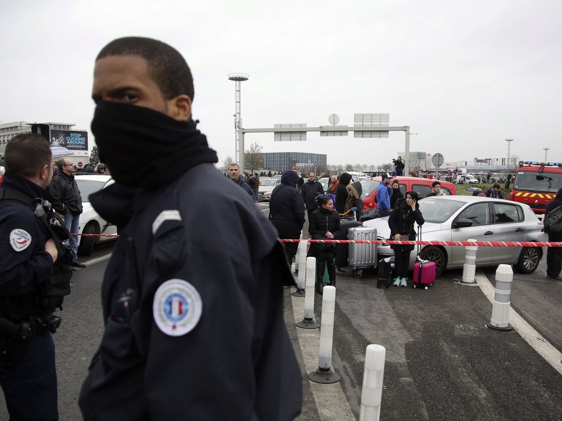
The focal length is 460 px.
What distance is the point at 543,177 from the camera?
20.4 meters

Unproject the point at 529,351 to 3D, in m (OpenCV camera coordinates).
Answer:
(2.98, 1.69, 5.56)

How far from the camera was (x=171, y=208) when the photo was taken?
114 centimetres

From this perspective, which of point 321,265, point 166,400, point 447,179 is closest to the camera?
point 166,400

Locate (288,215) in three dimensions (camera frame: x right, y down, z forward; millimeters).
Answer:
(142, 97, 8555)

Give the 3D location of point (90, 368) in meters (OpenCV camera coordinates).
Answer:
(-0.55, 0.45, 1.32)

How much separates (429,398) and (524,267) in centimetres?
721

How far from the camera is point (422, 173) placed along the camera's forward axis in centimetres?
7222

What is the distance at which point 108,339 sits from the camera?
117cm

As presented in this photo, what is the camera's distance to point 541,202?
1973 cm

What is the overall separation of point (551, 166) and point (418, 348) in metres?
18.7

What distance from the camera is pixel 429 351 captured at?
538cm

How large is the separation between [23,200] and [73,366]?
2684 mm

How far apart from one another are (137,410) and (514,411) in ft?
13.1

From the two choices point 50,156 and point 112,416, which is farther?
point 50,156

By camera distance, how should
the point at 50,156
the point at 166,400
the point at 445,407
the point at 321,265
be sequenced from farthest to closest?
1. the point at 321,265
2. the point at 445,407
3. the point at 50,156
4. the point at 166,400

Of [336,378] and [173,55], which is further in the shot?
[336,378]

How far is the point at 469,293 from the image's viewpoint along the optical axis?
824cm

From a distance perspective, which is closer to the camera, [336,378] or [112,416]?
[112,416]

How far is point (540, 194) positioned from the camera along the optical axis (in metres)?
19.9

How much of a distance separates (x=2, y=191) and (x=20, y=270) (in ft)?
1.74

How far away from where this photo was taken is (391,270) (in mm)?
8852

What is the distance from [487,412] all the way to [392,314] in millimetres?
2814
